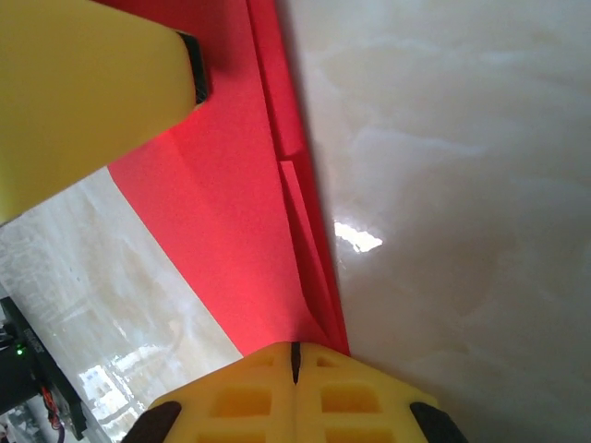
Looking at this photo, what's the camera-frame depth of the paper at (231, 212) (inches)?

3.6

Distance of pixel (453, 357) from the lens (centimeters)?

6.6

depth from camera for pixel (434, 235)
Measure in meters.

0.061

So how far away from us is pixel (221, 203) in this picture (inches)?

3.7

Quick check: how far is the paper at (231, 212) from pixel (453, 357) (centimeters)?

5.9

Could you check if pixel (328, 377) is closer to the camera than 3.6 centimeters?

no

